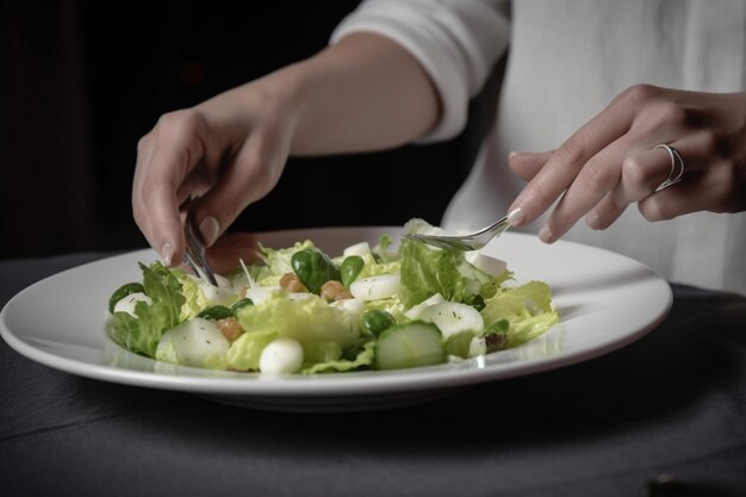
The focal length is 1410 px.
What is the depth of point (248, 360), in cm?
57.4
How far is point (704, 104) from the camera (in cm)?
69.7
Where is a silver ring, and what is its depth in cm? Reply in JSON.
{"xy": [673, 167], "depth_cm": 66.2}
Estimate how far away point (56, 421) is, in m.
0.559
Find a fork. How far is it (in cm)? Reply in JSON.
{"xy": [468, 237], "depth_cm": 66.6}
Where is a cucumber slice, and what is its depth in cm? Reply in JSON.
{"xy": [410, 346], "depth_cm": 55.6}
